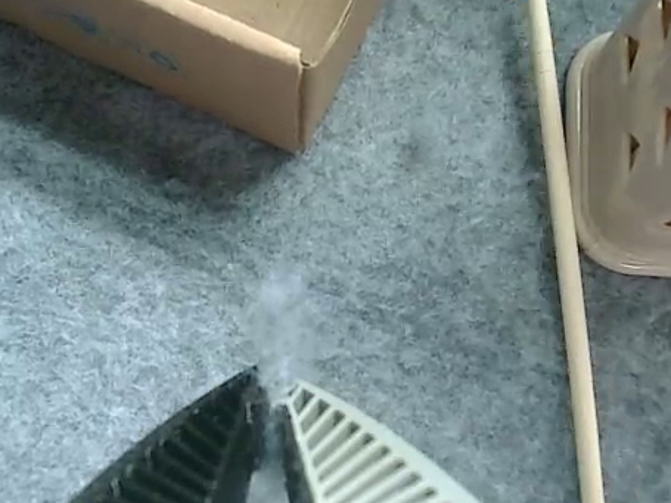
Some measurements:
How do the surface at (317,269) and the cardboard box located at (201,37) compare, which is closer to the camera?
Should be the cardboard box located at (201,37).
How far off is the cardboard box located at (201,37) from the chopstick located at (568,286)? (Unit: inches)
~4.6 in
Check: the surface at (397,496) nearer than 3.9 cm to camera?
No
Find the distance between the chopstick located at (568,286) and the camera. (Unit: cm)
About 18.9 cm from the camera.
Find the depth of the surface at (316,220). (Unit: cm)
The camera is 18.9 cm from the surface at (316,220).
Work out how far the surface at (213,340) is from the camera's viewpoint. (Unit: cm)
That's 18.0 cm.
